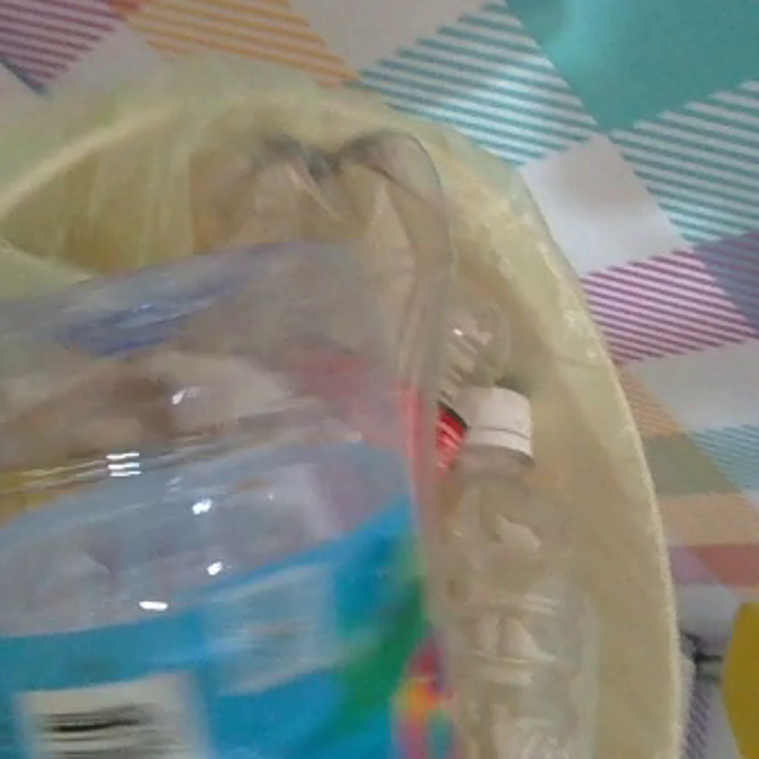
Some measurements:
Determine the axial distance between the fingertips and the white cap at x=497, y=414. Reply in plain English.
About 0.183 metres.

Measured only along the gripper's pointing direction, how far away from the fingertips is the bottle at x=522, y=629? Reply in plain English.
Around 0.161 metres forward.

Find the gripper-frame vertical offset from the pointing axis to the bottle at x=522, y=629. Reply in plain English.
The up/down offset of the bottle at x=522, y=629 from the tool axis, in the end effector's frame, is 0.162 metres down.

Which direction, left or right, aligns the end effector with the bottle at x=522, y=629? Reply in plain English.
I'd say right.

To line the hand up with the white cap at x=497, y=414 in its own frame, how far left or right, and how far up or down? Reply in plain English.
Shift 0.051 metres to the right and 0.086 metres down.

